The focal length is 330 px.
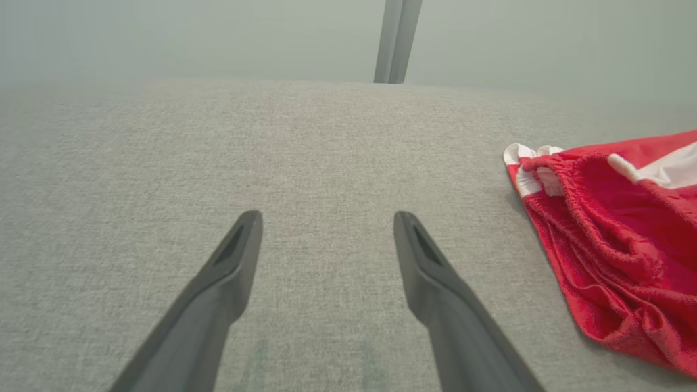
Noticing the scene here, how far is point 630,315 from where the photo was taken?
15.1cm

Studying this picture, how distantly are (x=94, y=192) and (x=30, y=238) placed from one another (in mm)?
40

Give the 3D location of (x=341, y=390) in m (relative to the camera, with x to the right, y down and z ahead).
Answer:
(-0.003, 0.076, 0.126)

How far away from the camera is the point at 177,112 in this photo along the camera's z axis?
0.26m

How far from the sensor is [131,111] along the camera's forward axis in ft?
0.84

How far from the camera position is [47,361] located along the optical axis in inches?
4.51

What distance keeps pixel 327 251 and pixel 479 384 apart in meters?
0.11

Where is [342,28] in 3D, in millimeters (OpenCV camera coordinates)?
(-12, -312, 627)

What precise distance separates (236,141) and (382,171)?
10.6 centimetres

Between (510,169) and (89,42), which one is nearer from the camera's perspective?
(510,169)

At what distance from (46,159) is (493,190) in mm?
296

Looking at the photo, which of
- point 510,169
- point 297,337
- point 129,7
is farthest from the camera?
point 129,7

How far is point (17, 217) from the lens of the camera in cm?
16.1

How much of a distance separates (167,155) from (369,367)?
182mm

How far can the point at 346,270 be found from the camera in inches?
6.49

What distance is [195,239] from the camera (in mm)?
166

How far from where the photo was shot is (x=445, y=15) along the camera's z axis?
64.0 centimetres

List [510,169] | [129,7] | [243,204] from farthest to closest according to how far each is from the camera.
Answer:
[129,7]
[510,169]
[243,204]

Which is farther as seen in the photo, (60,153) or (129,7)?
(129,7)

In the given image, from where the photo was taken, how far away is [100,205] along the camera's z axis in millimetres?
175

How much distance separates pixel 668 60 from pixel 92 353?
3.463 feet

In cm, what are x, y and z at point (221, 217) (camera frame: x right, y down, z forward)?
(-7.1, 1.2, 17.9)

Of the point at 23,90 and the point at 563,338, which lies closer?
the point at 563,338
